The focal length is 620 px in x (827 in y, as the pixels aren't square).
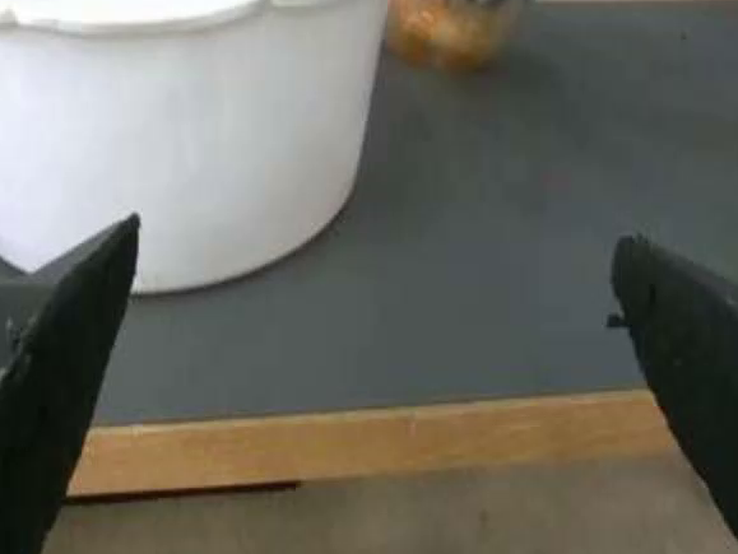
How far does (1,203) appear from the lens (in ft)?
0.747

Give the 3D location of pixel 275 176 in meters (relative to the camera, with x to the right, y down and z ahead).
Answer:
(-0.036, -0.029, 0.237)

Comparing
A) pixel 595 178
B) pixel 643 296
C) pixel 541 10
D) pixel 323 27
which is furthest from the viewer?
pixel 541 10

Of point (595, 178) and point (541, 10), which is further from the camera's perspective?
point (541, 10)

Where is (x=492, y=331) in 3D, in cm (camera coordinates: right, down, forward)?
(4.8, 1.6, 24.8)

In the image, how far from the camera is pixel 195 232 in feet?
0.759

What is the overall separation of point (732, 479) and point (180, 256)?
0.189 m

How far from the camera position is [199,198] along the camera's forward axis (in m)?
0.223

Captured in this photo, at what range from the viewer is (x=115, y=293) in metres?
0.114

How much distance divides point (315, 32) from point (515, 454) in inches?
5.36

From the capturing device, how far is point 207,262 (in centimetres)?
24.1

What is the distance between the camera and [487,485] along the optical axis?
1218mm

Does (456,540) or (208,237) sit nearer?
(208,237)

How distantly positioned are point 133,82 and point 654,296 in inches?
6.12

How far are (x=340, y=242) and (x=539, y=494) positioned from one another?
103.4 cm

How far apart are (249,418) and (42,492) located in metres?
0.123

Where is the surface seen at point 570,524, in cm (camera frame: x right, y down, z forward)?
(36.3, 33.6, 115.7)

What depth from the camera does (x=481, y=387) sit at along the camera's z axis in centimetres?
22.7

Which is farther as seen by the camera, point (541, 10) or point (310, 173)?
point (541, 10)

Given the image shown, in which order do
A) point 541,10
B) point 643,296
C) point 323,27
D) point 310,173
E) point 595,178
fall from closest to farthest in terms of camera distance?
point 643,296 < point 323,27 < point 310,173 < point 595,178 < point 541,10

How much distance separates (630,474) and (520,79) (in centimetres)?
101.1

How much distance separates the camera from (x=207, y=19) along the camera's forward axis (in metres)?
0.185

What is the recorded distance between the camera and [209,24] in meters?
0.189
